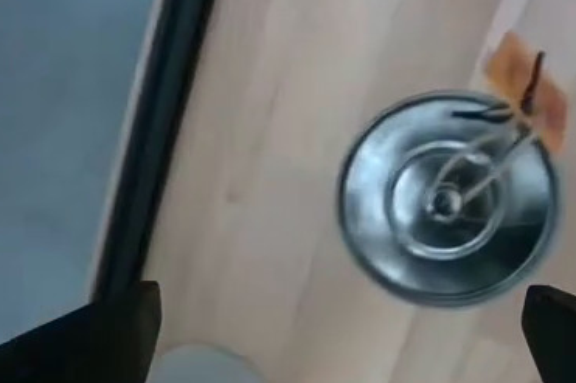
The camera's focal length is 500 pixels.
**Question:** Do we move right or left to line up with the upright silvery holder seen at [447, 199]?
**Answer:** right

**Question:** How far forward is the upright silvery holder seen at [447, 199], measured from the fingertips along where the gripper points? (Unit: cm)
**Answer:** 6.7

